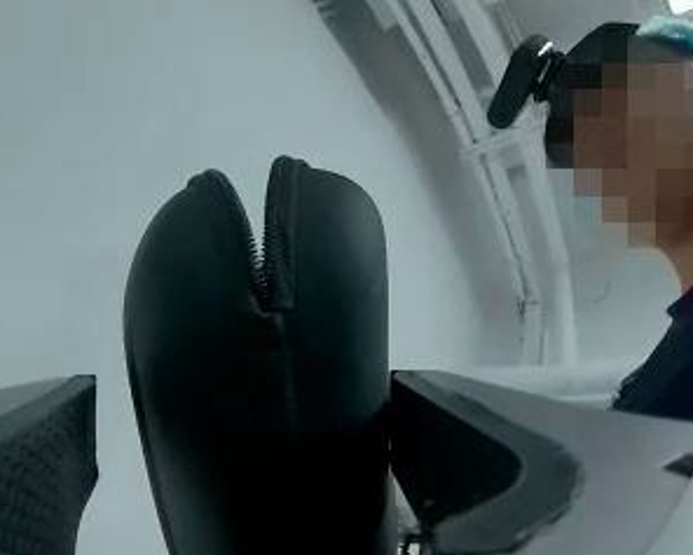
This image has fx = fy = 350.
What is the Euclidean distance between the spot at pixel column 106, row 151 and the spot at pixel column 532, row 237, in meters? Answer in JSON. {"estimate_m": 2.09}
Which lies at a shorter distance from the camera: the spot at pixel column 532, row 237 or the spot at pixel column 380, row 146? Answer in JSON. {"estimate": "spot at pixel column 380, row 146"}
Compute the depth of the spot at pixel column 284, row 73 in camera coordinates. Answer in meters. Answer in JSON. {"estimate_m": 1.01}
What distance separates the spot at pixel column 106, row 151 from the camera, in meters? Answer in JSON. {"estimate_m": 0.54}
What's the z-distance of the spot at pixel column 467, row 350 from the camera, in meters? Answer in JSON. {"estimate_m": 1.94}
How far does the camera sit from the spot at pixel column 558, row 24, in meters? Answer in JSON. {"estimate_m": 1.59}
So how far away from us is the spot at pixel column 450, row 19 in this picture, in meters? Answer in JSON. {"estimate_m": 1.32}
